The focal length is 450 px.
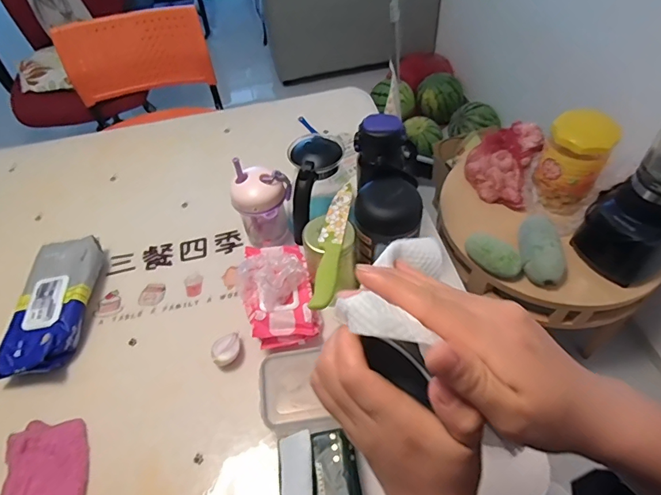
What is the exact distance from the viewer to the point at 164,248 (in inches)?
35.05

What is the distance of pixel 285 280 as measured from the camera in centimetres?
71.6

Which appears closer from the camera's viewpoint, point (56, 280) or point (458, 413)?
point (458, 413)

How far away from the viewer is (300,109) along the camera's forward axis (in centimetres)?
113.6

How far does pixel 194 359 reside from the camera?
28.76 inches

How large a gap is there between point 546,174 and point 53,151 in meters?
1.245

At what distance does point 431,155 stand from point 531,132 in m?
0.521

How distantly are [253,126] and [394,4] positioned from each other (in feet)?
1.982

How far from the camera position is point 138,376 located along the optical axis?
2.332 ft

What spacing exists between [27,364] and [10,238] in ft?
1.247

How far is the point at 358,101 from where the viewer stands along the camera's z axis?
1144 mm

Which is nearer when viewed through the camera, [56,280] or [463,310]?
[463,310]

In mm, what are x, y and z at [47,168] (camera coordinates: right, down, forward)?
(-670, -186, 1065)

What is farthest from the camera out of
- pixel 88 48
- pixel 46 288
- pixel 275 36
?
pixel 275 36

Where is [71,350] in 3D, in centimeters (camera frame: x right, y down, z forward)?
(-42.2, 16.7, 73.3)

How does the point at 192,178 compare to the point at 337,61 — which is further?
the point at 337,61

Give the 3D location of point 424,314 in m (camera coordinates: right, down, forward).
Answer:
(0.049, 0.035, 0.234)

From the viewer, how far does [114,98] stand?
1573mm

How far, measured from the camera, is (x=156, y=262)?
865mm

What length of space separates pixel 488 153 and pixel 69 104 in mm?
1449

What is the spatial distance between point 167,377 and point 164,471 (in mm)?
137

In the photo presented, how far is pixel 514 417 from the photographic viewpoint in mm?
216

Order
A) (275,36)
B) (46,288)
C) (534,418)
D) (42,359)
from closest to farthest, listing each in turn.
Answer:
(534,418)
(42,359)
(46,288)
(275,36)
